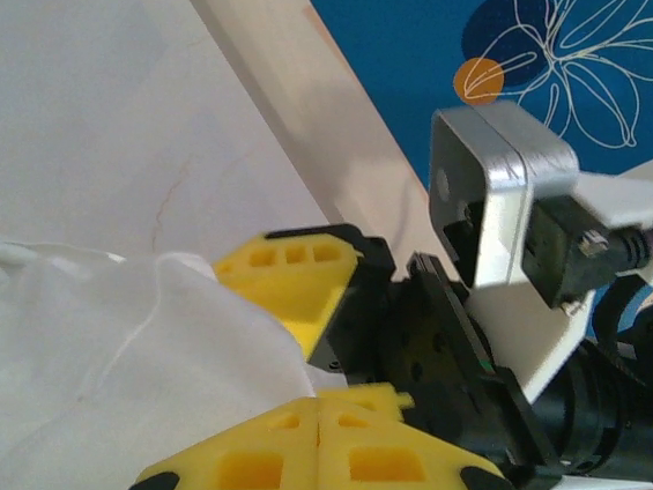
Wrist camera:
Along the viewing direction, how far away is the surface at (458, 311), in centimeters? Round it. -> 16cm
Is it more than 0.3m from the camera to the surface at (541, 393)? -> No
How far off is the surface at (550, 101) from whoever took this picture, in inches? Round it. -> 22in
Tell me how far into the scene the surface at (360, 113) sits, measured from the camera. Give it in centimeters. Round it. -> 67cm
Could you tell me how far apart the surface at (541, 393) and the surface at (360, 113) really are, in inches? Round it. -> 22in
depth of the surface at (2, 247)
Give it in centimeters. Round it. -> 30cm
